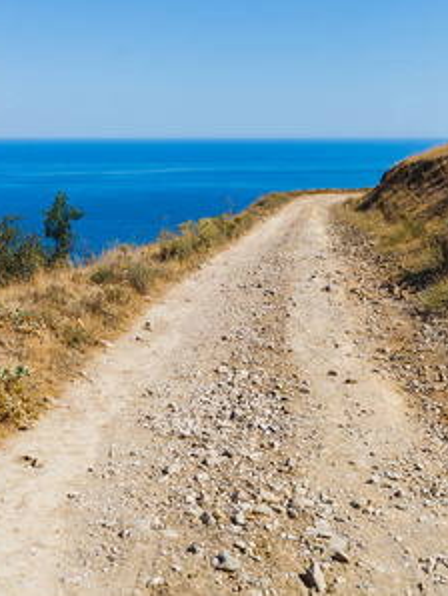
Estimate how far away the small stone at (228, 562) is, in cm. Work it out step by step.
Endpoints: (216, 555), (239, 571)
True size ≈ 21.9 cm
Apparent size = √((239 − 216)² + (571 − 555)²) = 28 px
Focal length ≈ 530 px
Distance = focal length × true size / apparent size = 530 × 21.9 / 28 = 414.5 cm
